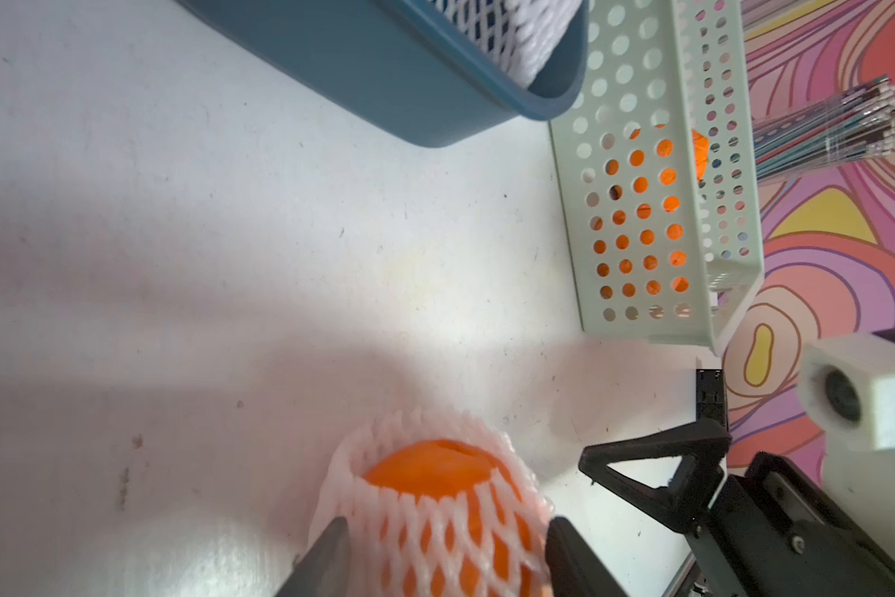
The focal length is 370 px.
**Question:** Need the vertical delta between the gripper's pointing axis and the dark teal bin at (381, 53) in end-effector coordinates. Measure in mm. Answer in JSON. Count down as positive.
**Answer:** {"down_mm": -106}

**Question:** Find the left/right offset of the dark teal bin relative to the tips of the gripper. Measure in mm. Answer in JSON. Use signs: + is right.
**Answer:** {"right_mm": -20}

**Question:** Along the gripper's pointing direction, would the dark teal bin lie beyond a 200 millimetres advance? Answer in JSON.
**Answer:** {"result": false}

